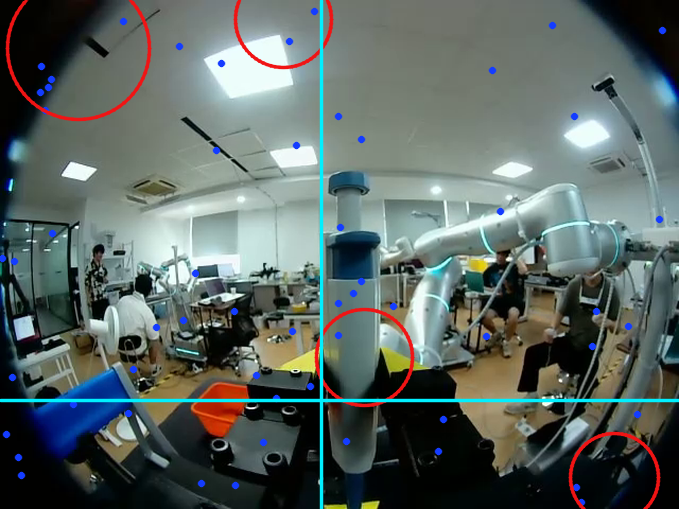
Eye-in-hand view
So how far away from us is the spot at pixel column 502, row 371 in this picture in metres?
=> 1.70 m from the camera.
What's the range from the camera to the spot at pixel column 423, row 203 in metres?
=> The spot at pixel column 423, row 203 sits about 5.29 m away.
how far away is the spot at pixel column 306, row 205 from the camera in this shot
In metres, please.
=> Maybe 5.12 m.
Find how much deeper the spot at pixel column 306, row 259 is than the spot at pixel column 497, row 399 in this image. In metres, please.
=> About 3.82 m further away.
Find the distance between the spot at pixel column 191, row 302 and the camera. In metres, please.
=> Around 2.46 m.
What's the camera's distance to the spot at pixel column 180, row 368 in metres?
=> About 1.87 m.
